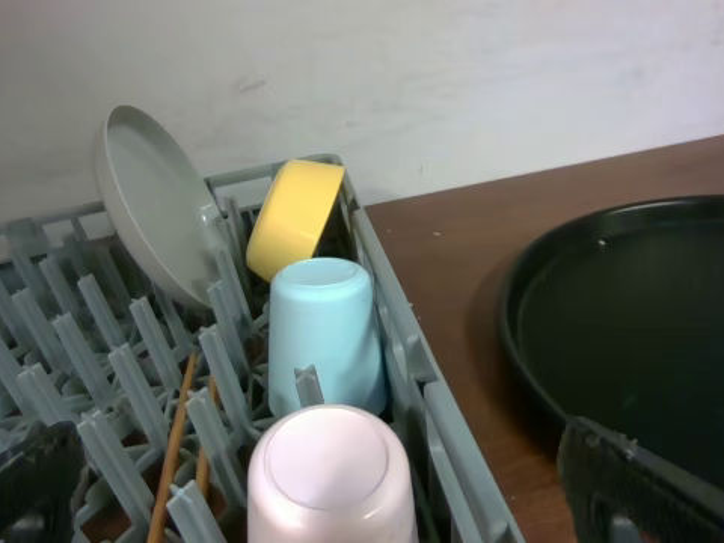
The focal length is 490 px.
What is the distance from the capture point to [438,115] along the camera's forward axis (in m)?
0.589

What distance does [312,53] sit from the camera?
0.534m

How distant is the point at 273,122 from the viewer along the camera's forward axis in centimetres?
56.4

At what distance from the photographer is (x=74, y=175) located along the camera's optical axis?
558 mm

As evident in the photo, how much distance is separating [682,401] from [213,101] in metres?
0.509

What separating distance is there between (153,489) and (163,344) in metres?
0.095

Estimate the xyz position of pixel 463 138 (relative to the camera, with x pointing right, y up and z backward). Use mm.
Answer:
(122, 163, -607)

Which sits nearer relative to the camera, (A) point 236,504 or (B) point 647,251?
(A) point 236,504

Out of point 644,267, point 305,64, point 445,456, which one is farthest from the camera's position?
point 305,64

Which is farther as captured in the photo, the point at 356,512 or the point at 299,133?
the point at 299,133

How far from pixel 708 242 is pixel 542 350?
0.680 ft

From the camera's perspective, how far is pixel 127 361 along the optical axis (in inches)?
10.62

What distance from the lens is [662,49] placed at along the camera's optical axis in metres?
0.588

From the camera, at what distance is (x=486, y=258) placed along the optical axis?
0.475 meters

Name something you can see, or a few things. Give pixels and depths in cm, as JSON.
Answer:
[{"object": "pink cup", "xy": [328, 475], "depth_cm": 17.0}]

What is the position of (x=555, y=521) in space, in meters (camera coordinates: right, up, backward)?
(0.096, -0.125, -0.251)

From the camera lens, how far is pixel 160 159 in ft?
1.440

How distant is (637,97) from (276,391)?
575mm
